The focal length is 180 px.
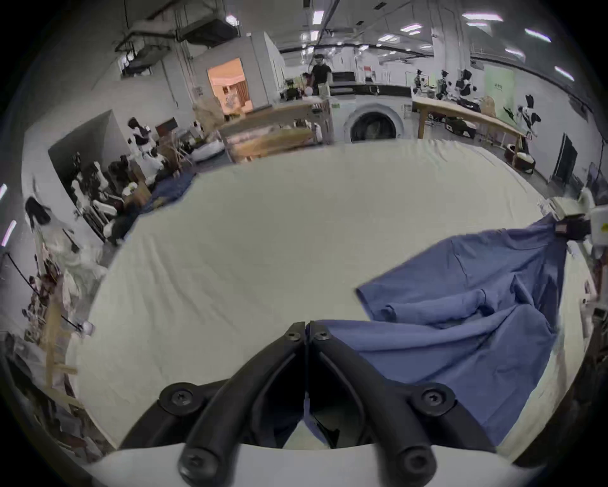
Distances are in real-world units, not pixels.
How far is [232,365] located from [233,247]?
245 millimetres

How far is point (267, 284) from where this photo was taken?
0.31 meters

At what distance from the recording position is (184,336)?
0.835ft

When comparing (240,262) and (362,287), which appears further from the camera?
(240,262)

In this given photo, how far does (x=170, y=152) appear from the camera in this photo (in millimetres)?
2955

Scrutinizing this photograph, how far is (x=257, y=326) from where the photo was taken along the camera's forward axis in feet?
0.85

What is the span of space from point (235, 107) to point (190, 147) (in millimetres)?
2369

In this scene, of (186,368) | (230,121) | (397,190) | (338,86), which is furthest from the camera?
(230,121)

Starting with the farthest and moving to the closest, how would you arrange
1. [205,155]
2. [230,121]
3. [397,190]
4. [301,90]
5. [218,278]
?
[205,155] > [301,90] > [230,121] > [397,190] > [218,278]

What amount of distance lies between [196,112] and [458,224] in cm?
154.7

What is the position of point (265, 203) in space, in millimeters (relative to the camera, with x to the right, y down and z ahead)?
(-107, -112, 480)

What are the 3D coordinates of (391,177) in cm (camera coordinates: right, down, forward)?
(26.2, -20.0, 47.9)

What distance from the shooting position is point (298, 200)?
46.5cm

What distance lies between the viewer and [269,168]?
65.4 cm

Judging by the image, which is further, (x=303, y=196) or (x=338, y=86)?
(x=338, y=86)

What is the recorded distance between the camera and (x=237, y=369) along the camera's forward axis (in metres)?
0.21

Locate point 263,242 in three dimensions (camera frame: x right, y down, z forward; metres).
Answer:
(-0.086, -0.004, 0.379)

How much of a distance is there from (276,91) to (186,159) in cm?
332.5

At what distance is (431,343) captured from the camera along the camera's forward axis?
0.18 metres

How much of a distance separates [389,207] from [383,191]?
7.0cm

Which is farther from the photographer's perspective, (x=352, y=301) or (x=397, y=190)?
(x=397, y=190)

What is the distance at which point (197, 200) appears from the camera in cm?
58.7

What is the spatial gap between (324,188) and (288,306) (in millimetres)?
340
